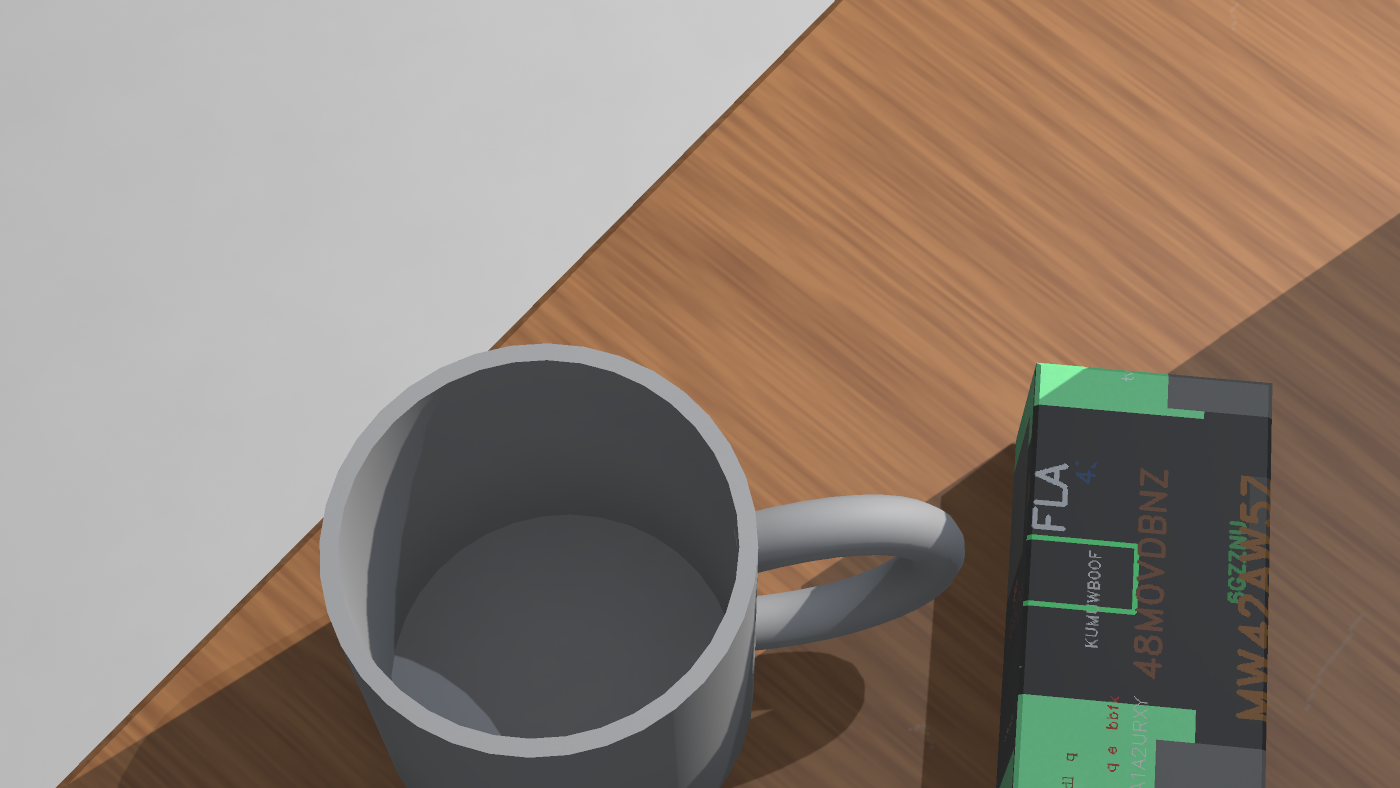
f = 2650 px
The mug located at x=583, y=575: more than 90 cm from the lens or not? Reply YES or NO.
NO
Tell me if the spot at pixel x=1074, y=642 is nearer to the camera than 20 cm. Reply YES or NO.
NO
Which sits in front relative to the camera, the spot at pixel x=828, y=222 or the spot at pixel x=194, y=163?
The spot at pixel x=828, y=222 is closer.
